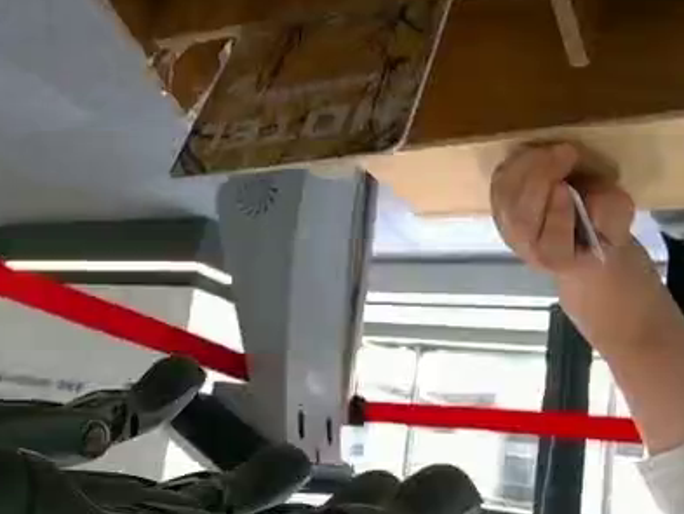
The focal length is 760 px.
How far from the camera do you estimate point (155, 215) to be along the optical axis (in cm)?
334.3

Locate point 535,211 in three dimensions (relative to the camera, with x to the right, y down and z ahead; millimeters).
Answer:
(118, -27, 481)

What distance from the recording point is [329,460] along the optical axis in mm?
1342

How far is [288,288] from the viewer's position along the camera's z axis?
51.74 inches

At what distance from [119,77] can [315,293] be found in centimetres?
112.2

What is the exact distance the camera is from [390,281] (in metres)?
3.746

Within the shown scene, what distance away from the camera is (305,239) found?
137.3 centimetres

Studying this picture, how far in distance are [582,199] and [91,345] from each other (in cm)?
307.1

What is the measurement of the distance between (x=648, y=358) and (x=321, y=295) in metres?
0.751

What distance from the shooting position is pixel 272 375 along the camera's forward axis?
127.6cm

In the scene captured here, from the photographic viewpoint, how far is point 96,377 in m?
3.196

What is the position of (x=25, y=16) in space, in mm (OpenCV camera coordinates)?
(-806, -610, 1872)

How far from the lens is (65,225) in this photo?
3556 millimetres

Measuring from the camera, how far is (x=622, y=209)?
51.6 cm

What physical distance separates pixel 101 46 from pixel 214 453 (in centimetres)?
128.2

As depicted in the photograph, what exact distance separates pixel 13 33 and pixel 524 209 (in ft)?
6.128

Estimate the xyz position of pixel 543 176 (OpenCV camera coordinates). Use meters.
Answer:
(0.122, -0.048, 0.478)
